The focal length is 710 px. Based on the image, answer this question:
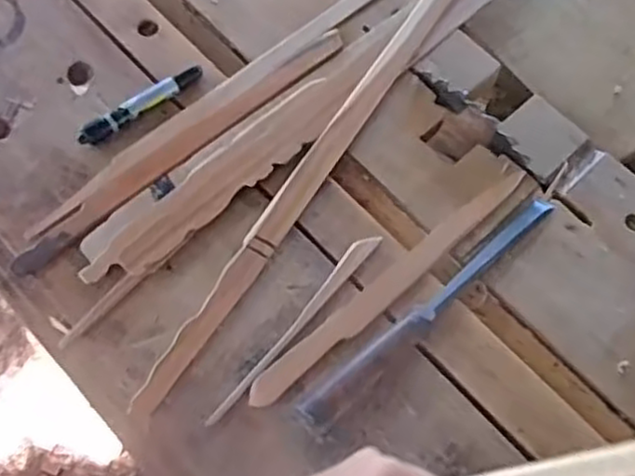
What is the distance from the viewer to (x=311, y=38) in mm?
740

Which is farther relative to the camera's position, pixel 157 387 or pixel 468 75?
pixel 468 75

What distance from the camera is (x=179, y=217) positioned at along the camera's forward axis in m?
0.657

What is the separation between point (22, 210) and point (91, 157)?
7.8cm

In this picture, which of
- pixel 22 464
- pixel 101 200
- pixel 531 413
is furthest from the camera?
pixel 22 464

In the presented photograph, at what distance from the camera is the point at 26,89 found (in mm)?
719

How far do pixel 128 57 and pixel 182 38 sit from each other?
0.193 feet

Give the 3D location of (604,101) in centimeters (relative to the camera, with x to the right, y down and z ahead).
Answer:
(30.7, -14.6, 74.1)

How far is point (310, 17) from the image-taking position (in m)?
0.754

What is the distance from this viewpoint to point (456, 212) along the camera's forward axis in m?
0.656

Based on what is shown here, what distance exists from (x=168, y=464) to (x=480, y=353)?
278 mm

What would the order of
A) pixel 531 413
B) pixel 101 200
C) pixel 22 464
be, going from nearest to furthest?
1. pixel 531 413
2. pixel 101 200
3. pixel 22 464

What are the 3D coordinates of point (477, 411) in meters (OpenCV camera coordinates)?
(0.135, 0.146, 0.599)

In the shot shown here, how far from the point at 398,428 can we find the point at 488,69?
0.371m

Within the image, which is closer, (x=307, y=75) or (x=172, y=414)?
(x=172, y=414)

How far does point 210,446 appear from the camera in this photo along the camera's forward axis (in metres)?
0.593

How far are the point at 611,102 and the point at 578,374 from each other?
0.307 metres

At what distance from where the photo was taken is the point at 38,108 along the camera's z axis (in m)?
0.714

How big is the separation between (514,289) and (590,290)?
6.7cm

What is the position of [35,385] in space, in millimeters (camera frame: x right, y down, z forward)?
(-547, 286, 1428)

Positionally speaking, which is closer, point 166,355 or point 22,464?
point 166,355

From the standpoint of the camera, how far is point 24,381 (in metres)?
1.430

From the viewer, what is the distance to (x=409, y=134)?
708mm
